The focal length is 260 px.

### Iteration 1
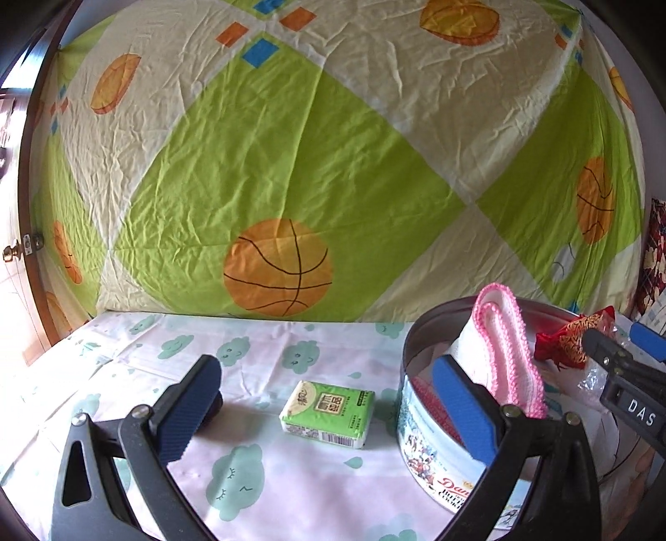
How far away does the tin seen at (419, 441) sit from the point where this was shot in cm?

About 13.3cm.

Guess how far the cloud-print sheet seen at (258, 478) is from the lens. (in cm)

About 14.5cm.

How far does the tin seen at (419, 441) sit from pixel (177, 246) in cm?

About 36.2cm.


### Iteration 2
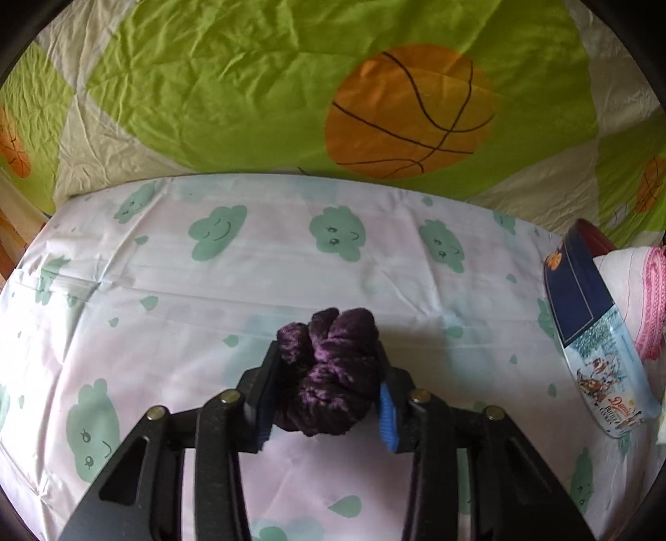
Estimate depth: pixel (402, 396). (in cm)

About 7.9cm.

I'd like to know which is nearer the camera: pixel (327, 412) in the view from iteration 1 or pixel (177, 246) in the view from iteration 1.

Pixel (327, 412) in the view from iteration 1.

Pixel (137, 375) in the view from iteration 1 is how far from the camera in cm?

About 24.4cm.

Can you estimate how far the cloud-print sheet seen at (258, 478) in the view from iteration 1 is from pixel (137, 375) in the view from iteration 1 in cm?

About 21.7cm.

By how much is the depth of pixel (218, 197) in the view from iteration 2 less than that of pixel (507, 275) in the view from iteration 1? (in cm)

10.3cm.

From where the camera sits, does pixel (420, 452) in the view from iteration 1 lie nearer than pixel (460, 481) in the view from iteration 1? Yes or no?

No.

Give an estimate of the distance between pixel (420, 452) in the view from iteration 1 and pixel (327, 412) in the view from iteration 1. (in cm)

About 7.9cm.

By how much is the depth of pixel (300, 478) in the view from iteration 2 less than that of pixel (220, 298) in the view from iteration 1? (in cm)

26.3cm.

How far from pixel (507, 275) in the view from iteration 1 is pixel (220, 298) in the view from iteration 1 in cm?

About 43.4cm.

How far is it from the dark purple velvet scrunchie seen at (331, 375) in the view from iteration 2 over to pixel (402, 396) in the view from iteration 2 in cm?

About 2.8cm.

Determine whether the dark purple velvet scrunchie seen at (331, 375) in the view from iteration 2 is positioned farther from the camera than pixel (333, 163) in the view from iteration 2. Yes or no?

No.

